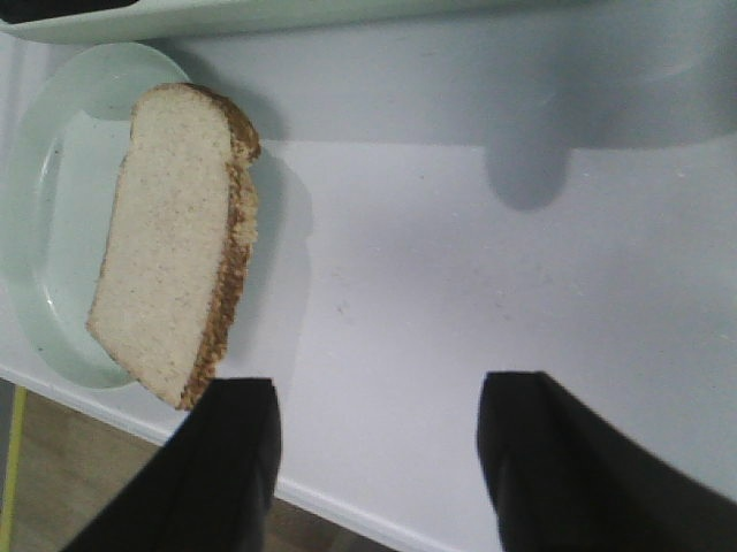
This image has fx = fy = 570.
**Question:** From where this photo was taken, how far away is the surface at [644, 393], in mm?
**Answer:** 195 mm

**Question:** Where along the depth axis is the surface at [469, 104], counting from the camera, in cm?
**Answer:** 23.2 cm

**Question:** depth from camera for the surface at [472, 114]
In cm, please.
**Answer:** 23.1 cm

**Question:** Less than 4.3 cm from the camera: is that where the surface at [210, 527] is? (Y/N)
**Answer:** N

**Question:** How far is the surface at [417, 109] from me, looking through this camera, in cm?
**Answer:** 24.3 cm

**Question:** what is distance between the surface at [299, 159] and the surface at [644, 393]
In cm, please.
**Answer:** 17.6 cm

